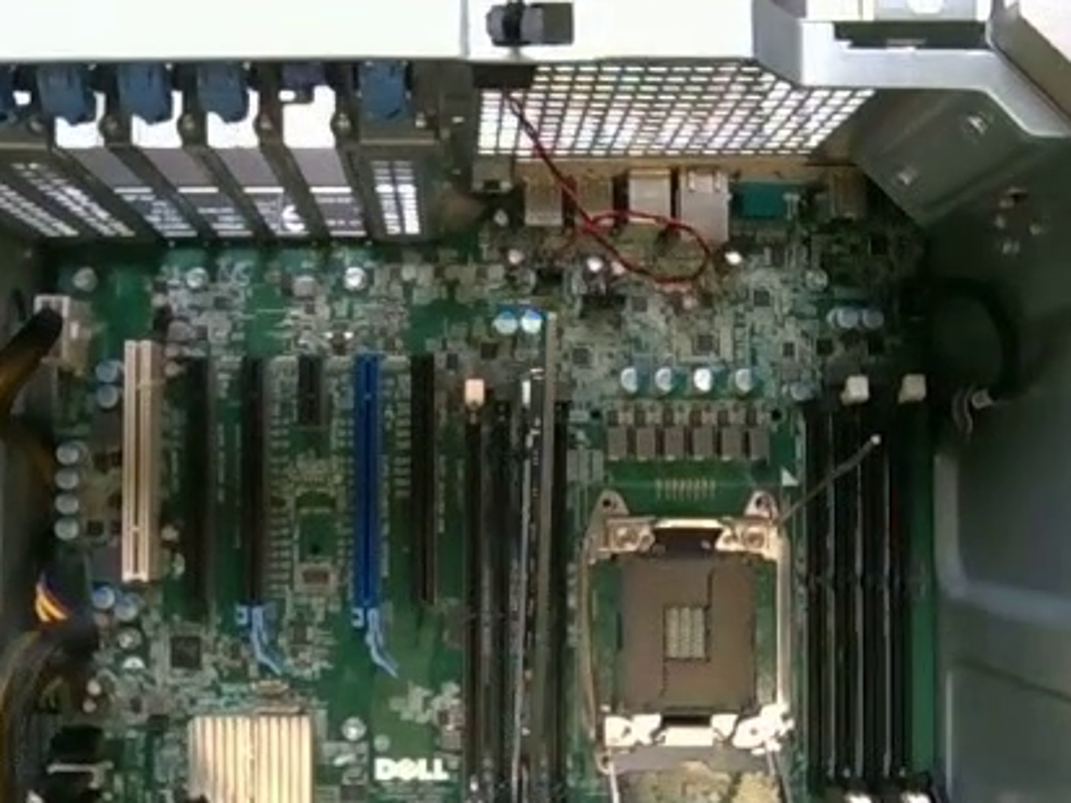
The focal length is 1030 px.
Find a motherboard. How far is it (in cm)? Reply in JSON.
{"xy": [490, 515], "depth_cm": 37.4}
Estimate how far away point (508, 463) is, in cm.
37.4
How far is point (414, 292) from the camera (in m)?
0.380
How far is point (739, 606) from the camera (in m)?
0.374
